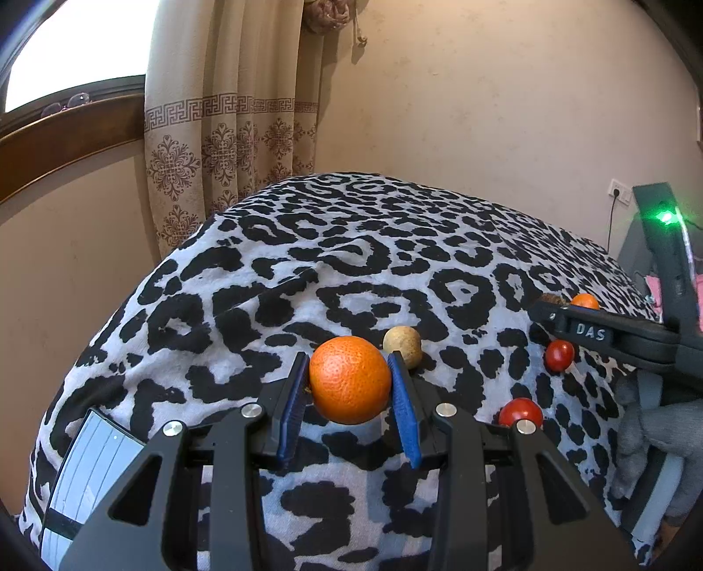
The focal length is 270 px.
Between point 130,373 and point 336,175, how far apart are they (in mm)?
435

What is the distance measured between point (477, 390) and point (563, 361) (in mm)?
87

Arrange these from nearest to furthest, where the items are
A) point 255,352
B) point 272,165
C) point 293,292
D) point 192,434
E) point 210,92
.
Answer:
point 192,434 < point 255,352 < point 293,292 < point 210,92 < point 272,165

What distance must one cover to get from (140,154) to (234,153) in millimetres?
239

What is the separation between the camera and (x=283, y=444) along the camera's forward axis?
64mm

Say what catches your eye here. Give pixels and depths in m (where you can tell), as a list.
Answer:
- leopard-print blanket [308,272]: 0.212 m
- small tan fruit [402,346]
- phone [88,488]
- curtain [229,114]: 0.456 m

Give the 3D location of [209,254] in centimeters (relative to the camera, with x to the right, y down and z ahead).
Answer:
(-12.1, -3.2, 21.4)

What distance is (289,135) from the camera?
2.583 feet

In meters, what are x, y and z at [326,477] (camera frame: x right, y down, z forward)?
(-0.011, 0.092, 0.109)

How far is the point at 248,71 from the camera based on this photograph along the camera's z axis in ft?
1.527

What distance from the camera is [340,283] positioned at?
22.5cm

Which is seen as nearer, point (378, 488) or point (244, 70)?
point (378, 488)

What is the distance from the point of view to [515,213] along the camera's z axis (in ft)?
1.457

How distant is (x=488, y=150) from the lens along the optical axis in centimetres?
93.3

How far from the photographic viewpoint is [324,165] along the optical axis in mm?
1188

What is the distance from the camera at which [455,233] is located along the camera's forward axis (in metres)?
0.326

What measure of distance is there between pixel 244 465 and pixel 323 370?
2.14 inches

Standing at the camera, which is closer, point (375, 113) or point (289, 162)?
point (289, 162)
